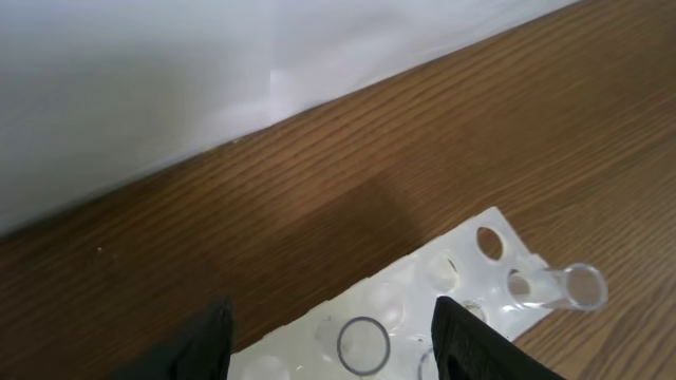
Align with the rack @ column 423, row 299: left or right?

right

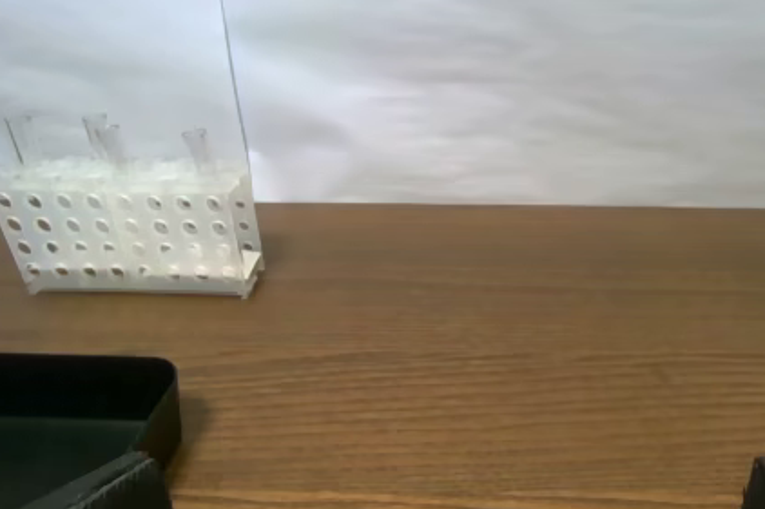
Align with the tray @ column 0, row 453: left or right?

left

